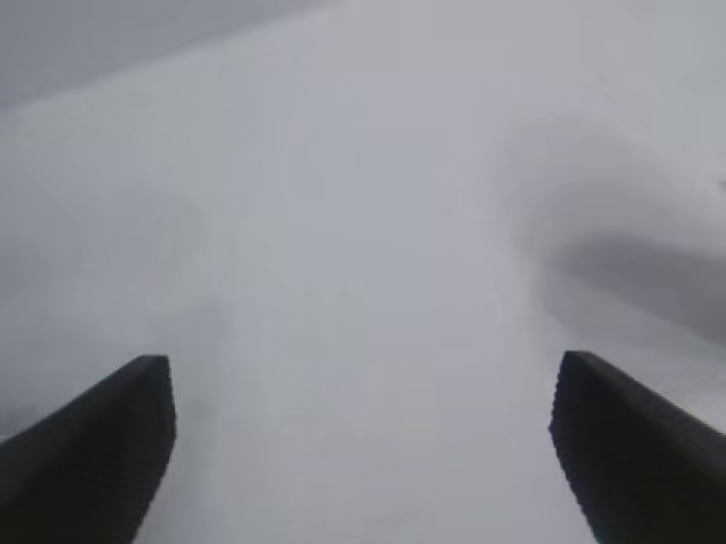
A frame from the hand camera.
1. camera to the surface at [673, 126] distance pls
15.7 inches.
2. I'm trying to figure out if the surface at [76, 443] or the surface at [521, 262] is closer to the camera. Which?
The surface at [76, 443].
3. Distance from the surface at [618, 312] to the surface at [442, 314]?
4.3 inches.
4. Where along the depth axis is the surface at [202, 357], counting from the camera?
16.2 inches.
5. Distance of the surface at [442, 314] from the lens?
15.3 inches.
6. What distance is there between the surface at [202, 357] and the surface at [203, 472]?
3.0 inches.
